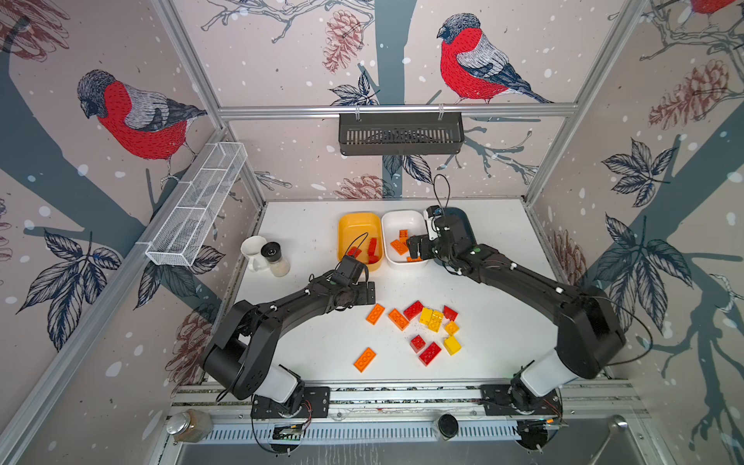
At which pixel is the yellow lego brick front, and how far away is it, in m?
(452, 345), 0.827 m
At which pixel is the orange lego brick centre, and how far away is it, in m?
(395, 316), 0.898 m
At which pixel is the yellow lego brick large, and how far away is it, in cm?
(433, 319), 88.5 cm
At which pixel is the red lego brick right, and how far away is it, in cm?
(450, 314), 88.2 cm
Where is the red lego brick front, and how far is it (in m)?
(429, 355), 0.816 m
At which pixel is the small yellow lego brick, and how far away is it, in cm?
(452, 328), 86.8 cm
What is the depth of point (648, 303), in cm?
70.1
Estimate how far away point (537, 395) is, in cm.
62.0
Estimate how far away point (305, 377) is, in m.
0.811
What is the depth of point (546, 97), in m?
0.935
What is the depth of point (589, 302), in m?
0.483
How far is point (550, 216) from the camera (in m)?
1.126
